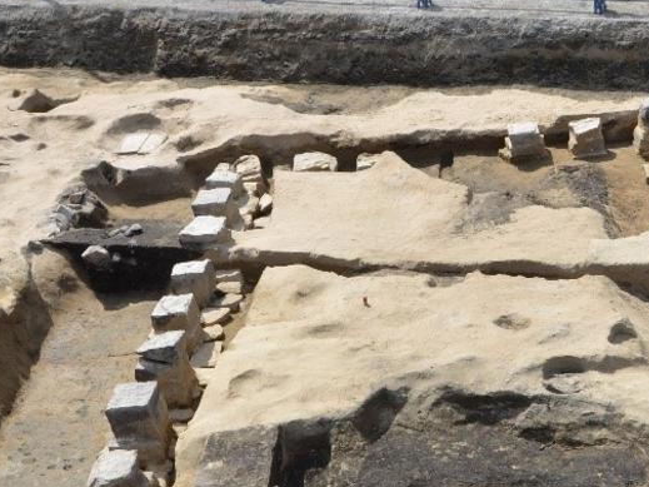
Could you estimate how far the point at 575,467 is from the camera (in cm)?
723

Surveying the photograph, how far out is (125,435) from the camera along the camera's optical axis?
8.04 meters

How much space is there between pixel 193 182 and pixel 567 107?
4.62 metres

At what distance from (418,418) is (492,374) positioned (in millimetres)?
650

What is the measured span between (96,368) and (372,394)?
2897mm

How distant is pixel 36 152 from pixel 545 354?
24.1ft

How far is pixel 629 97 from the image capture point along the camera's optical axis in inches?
555

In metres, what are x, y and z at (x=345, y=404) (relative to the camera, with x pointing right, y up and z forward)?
(0.16, -1.16, 7.80)

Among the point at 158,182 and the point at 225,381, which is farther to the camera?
the point at 158,182

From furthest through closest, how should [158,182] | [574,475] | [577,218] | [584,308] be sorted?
[158,182], [577,218], [584,308], [574,475]

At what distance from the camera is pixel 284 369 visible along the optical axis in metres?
8.33

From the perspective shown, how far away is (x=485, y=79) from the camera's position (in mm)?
15011

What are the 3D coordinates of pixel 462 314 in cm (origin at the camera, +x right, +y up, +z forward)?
(112, -58, 880)

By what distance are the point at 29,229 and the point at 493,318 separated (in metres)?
5.00

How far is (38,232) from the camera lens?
1114cm

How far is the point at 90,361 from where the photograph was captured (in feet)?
32.1

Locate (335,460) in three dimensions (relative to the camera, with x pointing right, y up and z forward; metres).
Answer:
(0.08, -1.51, 7.58)

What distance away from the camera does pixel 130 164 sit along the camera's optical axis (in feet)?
42.5

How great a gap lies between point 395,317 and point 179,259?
264cm

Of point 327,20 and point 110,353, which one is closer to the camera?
point 110,353

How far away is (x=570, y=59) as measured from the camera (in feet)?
47.9

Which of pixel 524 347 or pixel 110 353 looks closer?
pixel 524 347

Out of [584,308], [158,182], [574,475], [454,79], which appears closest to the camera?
[574,475]
